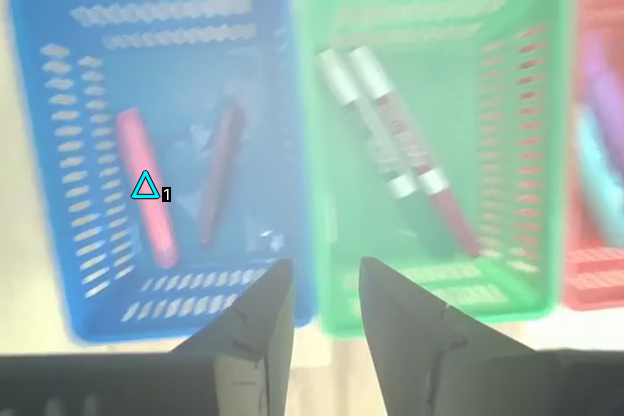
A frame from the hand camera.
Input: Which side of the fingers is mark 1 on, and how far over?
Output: 9.1 centimeters left.
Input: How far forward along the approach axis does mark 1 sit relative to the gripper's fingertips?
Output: About 10.1 centimeters.
